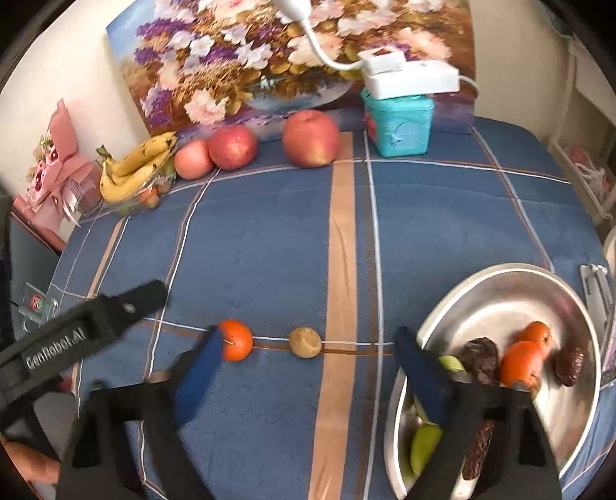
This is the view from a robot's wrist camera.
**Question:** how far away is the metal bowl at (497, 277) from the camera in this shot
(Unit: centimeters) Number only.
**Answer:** 14.2

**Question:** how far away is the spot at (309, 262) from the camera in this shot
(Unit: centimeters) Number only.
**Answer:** 21.6

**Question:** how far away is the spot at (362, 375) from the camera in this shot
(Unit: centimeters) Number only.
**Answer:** 16.3

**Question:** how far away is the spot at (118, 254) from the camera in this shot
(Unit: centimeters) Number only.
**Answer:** 31.1

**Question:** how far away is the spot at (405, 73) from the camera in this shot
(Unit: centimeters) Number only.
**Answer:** 17.4

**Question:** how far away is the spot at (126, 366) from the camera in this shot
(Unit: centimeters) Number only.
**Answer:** 20.6

